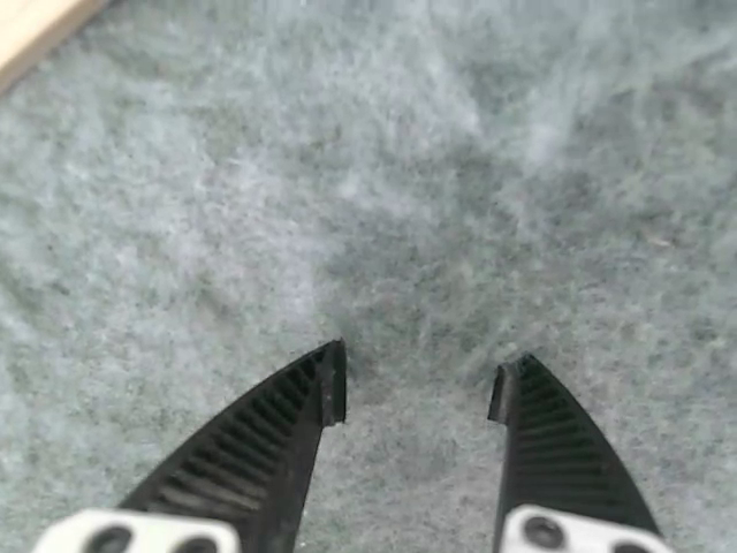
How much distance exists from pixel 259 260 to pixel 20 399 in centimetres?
7.0

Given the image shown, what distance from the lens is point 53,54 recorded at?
0.096 metres

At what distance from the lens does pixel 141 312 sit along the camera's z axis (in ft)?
0.379

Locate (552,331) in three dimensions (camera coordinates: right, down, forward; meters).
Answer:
(0.038, 0.012, 0.116)

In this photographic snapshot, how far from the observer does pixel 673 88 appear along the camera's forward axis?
0.097 m

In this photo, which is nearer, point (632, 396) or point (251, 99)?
point (251, 99)

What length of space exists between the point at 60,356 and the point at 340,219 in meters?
0.073

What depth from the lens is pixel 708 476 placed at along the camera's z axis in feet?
0.432

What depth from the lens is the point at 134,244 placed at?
110 millimetres

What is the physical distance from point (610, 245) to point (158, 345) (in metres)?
0.102

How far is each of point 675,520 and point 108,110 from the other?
166mm

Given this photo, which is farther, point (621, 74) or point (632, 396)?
point (632, 396)

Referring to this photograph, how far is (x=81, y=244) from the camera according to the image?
0.360ft

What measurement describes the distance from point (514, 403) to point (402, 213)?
4.5 cm

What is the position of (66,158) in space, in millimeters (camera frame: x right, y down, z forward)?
(-62, -23, 103)

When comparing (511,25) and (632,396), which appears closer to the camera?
(511,25)

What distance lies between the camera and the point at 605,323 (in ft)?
0.379

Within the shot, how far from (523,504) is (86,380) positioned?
10.0 centimetres

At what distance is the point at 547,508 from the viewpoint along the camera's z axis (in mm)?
81

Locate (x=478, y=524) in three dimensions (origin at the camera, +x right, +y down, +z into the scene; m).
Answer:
(0.026, 0.065, 0.137)

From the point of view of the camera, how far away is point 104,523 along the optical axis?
2.83 inches
